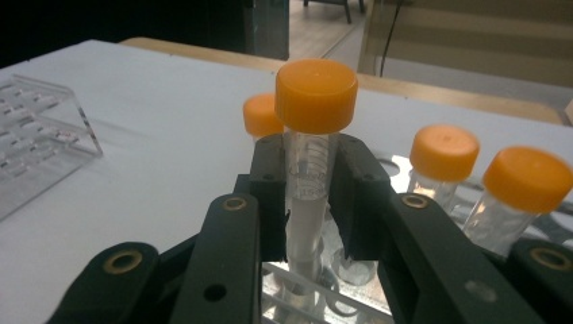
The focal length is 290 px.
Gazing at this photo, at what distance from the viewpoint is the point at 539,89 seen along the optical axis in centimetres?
173.7

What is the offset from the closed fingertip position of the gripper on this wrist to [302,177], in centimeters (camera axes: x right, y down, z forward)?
(-0.5, -0.2, -3.3)

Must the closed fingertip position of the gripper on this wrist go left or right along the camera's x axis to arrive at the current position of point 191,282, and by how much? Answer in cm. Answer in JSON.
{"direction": "left", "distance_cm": 2.5}

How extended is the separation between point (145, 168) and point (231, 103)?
14.7 centimetres

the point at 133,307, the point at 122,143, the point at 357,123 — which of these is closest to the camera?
the point at 133,307

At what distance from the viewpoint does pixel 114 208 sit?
0.245m

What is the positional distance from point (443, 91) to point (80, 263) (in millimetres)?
501

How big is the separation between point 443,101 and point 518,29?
1145mm

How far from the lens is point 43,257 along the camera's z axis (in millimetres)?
209

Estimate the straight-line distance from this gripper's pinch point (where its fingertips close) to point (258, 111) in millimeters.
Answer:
33

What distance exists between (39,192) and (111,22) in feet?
3.492

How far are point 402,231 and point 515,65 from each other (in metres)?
1.602

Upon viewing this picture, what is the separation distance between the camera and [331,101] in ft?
0.206

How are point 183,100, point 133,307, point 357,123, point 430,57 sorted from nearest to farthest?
point 133,307 → point 357,123 → point 183,100 → point 430,57

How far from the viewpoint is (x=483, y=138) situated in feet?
1.076

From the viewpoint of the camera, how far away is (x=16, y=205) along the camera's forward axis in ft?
0.795

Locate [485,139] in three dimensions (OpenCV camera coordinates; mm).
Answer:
(222, -25, 325)

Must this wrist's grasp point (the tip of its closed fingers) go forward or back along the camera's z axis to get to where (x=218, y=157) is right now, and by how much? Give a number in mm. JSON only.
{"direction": "forward", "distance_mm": 186}

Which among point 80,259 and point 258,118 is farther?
point 80,259

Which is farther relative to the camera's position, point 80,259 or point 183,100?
point 183,100

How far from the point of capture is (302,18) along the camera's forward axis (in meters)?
3.387

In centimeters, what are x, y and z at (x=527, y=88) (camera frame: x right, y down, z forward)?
(143.8, -43.8, 173.5)

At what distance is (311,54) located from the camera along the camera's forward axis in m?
2.434

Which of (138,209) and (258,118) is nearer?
(258,118)

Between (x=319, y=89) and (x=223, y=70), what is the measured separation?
0.437 m

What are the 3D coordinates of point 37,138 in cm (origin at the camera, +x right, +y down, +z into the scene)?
(-23.0, -2.2, 27.0)

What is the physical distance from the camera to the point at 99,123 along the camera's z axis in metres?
0.346
